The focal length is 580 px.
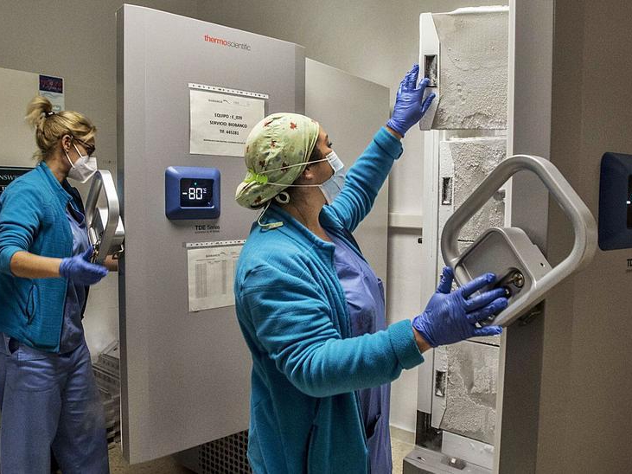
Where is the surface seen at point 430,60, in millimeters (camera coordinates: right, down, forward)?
(311, -475, 1554)

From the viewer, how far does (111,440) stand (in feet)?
8.80

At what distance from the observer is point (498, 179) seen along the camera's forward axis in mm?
853

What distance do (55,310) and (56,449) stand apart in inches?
20.7

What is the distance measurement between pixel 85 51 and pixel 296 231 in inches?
92.3

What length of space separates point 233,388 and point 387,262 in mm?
1048

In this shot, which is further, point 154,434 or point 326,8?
point 326,8

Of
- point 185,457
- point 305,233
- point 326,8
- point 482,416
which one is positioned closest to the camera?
point 305,233

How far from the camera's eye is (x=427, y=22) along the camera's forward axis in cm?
154

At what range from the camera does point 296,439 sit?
1.19 meters

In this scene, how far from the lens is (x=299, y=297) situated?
109 cm

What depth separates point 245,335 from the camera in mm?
1210

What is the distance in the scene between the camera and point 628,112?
1028mm

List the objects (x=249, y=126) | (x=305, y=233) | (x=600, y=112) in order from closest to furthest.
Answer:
(x=600, y=112) < (x=305, y=233) < (x=249, y=126)

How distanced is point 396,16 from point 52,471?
2.53 m

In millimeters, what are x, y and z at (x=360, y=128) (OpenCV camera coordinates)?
(194, -469, 2488)

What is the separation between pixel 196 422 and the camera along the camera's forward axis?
2.00 m

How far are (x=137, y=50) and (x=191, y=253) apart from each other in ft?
2.13

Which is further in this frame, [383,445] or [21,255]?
[21,255]

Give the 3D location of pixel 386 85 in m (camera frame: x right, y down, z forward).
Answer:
(0.33, -0.72, 2.73)

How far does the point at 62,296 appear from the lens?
1903 mm

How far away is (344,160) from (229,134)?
0.61m

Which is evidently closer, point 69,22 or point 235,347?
point 235,347
